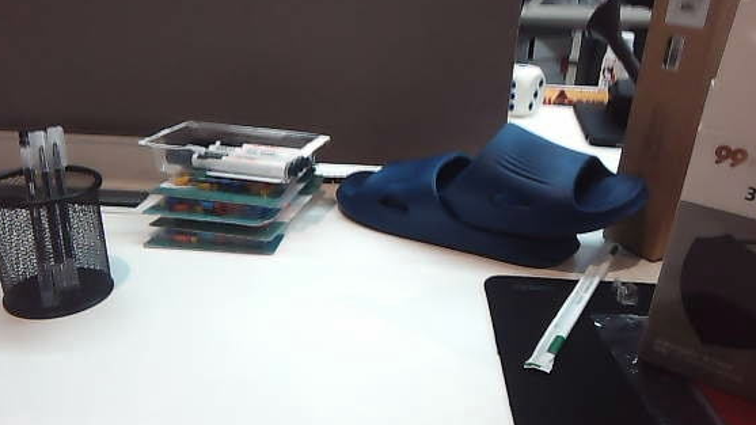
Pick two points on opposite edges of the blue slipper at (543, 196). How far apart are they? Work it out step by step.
Real span ≈ 9.6 cm
Edge pixels: (528, 235), (563, 147)
Span in the image = √((563 − 528)² + (235 − 147)²) = 95 px
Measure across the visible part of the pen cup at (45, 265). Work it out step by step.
Real span ≈ 9.6 cm
Edge pixels: (37, 197), (51, 316)
Span in the image = √((51 − 37)² + (316 − 197)²) = 120 px
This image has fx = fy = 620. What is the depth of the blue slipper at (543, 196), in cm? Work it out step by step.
Distance from the camera = focal length × real span / span in the image = 620 × 9.6 / 95 = 62.7 cm
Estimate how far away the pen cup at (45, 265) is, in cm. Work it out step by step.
Distance from the camera = focal length × real span / span in the image = 620 × 9.6 / 120 = 49.6 cm
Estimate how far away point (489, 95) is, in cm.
75.3
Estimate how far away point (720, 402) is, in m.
0.408
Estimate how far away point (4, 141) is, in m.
0.771
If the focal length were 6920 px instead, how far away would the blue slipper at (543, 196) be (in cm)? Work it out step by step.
Distance from the camera = focal length × real span / span in the image = 6920 × 9.6 / 95 = 699.3 cm
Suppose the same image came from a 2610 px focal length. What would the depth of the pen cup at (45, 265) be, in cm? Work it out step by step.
Distance from the camera = focal length × real span / span in the image = 2610 × 9.6 / 120 = 208.8 cm
